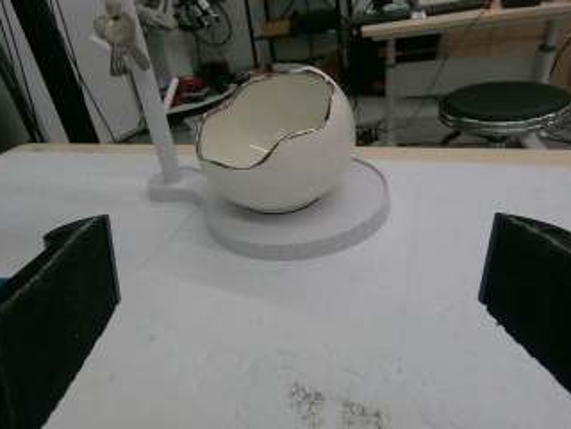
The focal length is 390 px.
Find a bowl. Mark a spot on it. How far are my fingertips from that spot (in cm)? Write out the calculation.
Where the fingertips would meet: at (287, 236), depth ~ 11.2 cm
Bowl: at (263, 129), depth ~ 36.4 cm
Forward = object depth - fingertip depth = 36.4 - 11.2 = 25.2 cm
Right of the fingertips ~ -0.3 cm
Down from the fingertips ~ -8.5 cm
Straight-line distance = sqrt(forward**2 + right**2 + down**2) = sqrt(25.2**2 + (-0.3)**2 + (-8.5)**2) = 26.6 cm
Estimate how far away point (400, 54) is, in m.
1.721
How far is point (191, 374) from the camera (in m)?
0.222
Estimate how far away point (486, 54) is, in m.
1.734
